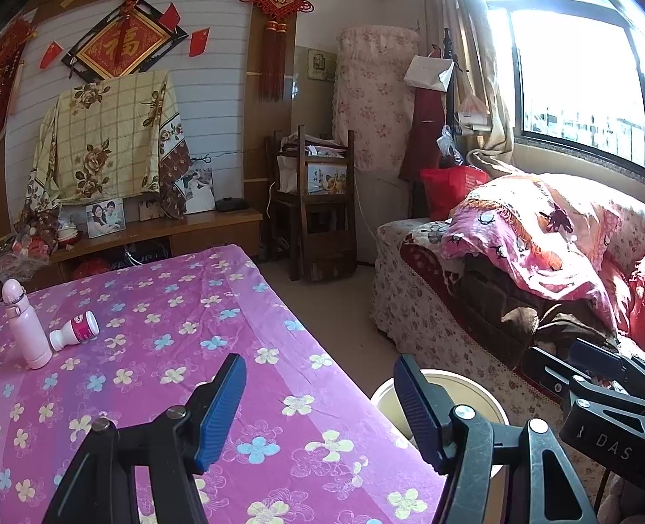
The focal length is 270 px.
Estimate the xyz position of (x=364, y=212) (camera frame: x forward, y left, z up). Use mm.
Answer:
(1761, -276, 327)

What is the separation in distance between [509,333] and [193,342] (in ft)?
2.266

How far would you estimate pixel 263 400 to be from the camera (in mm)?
308

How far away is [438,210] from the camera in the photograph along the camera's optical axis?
3.436 feet

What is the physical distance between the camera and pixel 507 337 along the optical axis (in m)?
0.544

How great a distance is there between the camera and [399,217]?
1.741 m

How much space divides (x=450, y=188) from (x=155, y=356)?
109.5 cm

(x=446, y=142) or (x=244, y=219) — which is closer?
(x=446, y=142)

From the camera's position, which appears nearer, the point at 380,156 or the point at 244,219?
the point at 244,219

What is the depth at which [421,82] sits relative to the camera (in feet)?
3.970

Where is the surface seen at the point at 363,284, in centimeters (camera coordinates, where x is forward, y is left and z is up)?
(162.3, -24.8, -13.6)

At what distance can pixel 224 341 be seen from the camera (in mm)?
417

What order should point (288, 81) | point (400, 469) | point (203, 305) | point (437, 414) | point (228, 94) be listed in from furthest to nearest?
1. point (288, 81)
2. point (228, 94)
3. point (203, 305)
4. point (400, 469)
5. point (437, 414)

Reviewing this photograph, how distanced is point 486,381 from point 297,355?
596 millimetres

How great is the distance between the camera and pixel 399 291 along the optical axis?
98.6 cm

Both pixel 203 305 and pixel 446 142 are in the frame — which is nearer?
pixel 203 305

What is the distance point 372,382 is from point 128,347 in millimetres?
796

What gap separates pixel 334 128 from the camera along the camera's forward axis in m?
1.708

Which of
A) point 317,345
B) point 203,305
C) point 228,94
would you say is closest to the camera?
point 317,345

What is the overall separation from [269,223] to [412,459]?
177.9 centimetres

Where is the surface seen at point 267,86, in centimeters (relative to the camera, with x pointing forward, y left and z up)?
(156.2, 36.1, 120.9)

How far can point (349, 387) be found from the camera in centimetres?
33.8

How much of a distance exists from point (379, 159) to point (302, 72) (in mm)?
910
